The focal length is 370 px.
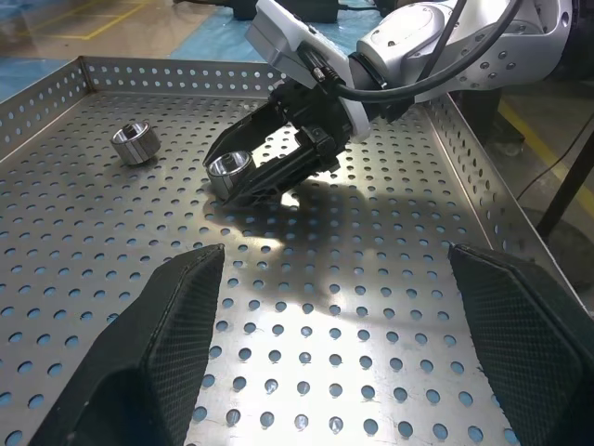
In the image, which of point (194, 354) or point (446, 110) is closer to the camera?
point (194, 354)

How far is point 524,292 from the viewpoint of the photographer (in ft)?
0.236

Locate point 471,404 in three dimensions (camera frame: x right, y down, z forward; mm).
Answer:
(78, 81, 163)

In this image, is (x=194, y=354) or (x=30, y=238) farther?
(x=30, y=238)

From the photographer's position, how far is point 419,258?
234 millimetres

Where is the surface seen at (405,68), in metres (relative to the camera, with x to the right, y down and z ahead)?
(0.074, -0.110, 0.252)

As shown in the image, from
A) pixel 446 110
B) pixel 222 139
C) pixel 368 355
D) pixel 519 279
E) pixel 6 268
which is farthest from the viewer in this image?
pixel 446 110

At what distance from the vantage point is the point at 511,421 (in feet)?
0.243

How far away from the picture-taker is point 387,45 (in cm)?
25.1

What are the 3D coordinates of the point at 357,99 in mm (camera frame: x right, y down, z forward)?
(33, -69, 200)

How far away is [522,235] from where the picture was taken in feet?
0.709

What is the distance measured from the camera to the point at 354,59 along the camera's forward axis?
26.3 centimetres

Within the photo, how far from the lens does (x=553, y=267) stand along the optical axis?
0.620 ft

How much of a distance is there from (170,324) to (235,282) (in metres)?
0.153

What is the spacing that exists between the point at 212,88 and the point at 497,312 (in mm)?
408

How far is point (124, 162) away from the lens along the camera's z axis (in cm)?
30.9

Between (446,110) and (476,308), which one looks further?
(446,110)

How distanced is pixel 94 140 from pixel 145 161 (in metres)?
0.072

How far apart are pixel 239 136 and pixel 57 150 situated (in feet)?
0.609

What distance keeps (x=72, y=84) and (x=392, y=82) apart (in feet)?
1.162

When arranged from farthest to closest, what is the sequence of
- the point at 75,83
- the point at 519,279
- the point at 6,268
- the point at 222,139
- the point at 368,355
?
the point at 75,83 → the point at 222,139 → the point at 6,268 → the point at 368,355 → the point at 519,279

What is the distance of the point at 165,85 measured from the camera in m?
0.420

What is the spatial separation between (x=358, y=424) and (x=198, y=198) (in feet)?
0.626
